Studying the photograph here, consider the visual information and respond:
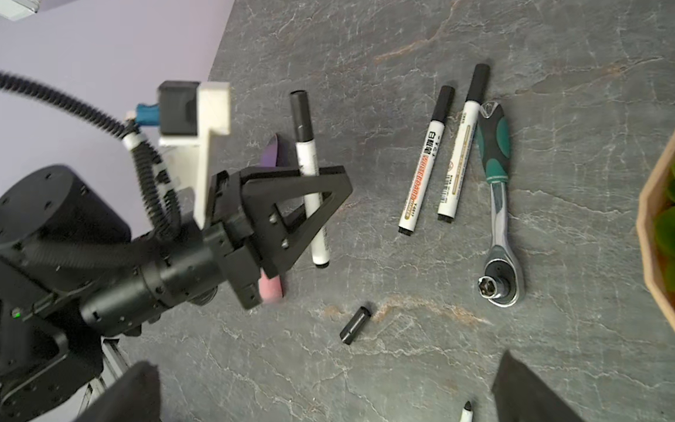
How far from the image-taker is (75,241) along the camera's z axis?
0.21 metres

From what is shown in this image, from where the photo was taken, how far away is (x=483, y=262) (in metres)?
0.33

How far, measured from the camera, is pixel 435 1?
1.324ft

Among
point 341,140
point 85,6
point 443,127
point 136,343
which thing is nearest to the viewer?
point 443,127

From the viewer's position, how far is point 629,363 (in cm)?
26.1

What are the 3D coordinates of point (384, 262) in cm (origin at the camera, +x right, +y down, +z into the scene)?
(4.4, 4.4, 38.6)

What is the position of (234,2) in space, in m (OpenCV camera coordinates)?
(-0.194, -0.368, 0.698)

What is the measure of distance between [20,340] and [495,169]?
33.5 centimetres

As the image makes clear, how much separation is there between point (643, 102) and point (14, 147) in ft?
2.46

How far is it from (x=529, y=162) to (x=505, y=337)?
0.13m

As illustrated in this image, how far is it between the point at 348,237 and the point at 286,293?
0.336 ft

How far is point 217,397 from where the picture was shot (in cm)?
50.5

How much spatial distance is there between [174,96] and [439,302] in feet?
0.84

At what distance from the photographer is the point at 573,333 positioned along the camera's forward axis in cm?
28.2

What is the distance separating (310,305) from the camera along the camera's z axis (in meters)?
0.44

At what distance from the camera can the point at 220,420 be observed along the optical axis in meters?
0.49

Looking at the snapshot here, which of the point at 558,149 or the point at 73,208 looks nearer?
the point at 73,208

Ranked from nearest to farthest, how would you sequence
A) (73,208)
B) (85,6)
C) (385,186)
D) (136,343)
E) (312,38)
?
(73,208) < (385,186) < (312,38) < (85,6) < (136,343)

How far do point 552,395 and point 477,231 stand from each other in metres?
0.26

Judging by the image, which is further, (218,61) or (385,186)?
(218,61)

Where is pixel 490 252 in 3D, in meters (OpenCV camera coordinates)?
(0.115, 0.027, 0.310)

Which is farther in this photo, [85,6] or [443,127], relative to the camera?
[85,6]

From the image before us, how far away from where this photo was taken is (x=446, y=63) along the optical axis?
0.38m
